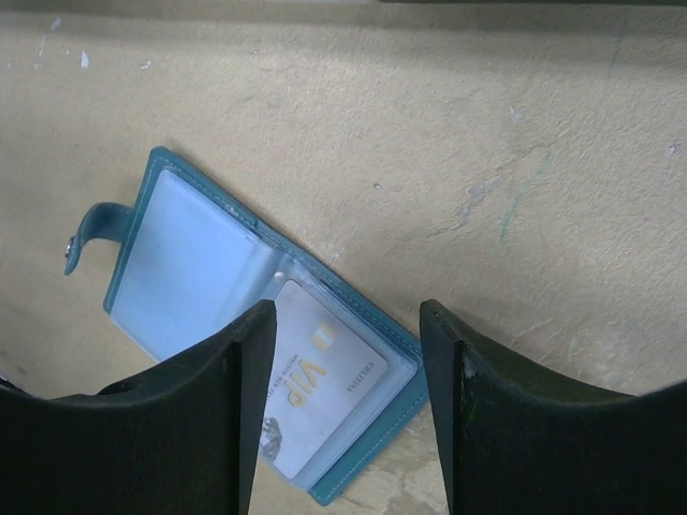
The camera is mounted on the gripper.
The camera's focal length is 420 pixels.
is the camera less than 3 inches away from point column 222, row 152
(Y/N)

N

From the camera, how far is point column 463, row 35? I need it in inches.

5.3

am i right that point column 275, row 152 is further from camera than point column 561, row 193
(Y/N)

Y

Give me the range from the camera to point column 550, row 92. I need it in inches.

5.1

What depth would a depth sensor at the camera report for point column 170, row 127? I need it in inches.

7.3

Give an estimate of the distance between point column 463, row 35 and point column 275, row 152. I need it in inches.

3.2

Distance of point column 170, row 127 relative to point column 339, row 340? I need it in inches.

4.7

